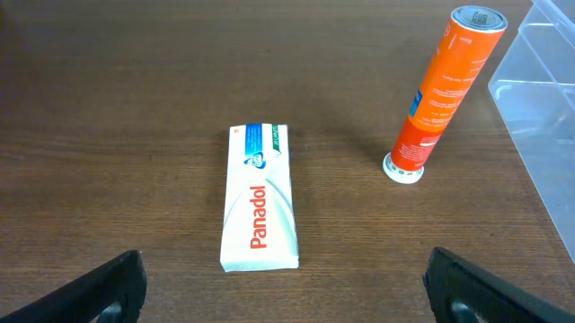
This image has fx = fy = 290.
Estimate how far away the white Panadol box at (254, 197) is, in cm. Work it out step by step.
Physical span ~ 4.8 cm
Endpoints: (225, 198), (291, 196)
Span in the image = sqrt((291 - 225)**2 + (198 - 196)**2) = 66 px
Depth = focal length * physical span / span in the image = 290 * 4.8 / 66 = 21.1 cm
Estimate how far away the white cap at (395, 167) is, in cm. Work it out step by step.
Physical span ~ 3.2 cm
Endpoints: (383, 162), (418, 178)
Span in the image = sqrt((418 - 383)**2 + (178 - 162)**2) = 38 px
Depth = focal length * physical span / span in the image = 290 * 3.2 / 38 = 24.4 cm
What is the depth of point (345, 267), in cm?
21.0
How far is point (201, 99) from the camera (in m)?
0.325
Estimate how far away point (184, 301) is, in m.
0.196
